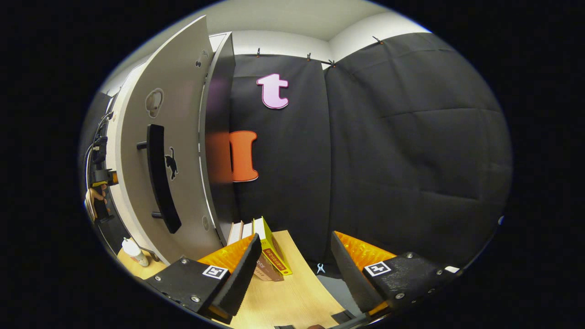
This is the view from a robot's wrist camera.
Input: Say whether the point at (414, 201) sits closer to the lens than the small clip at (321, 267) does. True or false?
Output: True
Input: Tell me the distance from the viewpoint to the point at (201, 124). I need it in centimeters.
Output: 14.6 centimeters
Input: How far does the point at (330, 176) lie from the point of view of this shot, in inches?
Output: 19.0 inches
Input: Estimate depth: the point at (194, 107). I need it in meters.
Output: 0.126 meters
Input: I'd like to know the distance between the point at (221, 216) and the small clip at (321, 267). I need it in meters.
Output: 0.570 meters
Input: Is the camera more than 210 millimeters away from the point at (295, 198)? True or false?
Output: True
